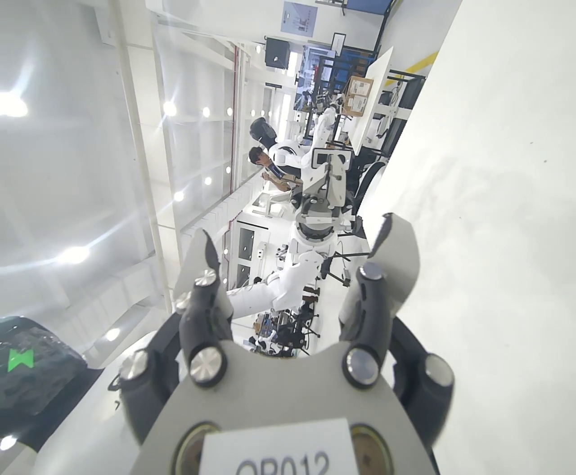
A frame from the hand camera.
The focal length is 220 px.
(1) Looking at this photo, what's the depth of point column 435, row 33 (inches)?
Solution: 75.5 inches from the camera.
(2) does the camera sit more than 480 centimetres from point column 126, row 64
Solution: no
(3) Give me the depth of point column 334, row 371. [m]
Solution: It's roughly 0.056 metres from the lens.
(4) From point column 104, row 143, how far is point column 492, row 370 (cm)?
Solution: Estimated: 427.2 centimetres.
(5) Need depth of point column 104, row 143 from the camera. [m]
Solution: Roughly 2.955 metres from the viewpoint.
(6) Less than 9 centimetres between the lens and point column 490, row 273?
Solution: no
